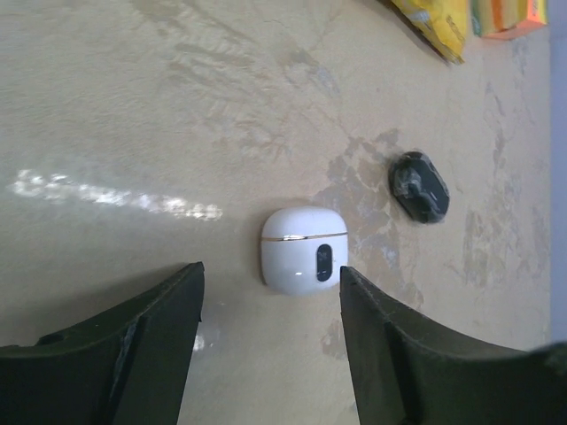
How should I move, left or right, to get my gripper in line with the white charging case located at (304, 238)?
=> Right
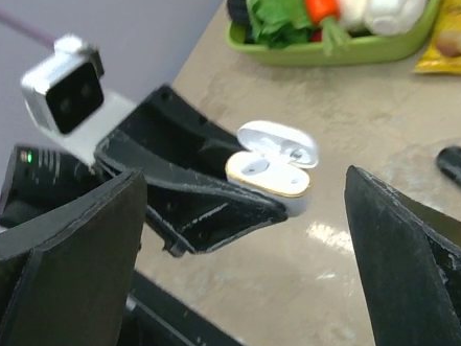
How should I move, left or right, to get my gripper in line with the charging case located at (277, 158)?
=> Right
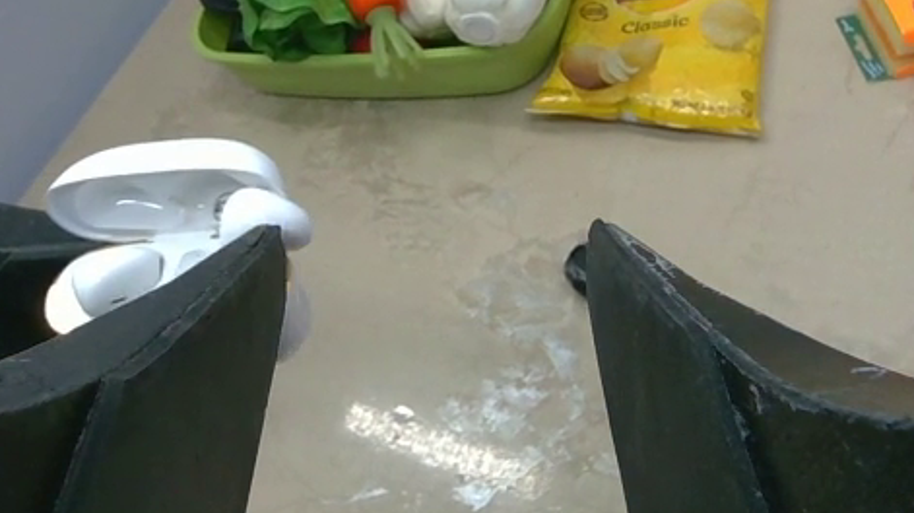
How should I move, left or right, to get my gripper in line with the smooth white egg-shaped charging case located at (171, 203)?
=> Left
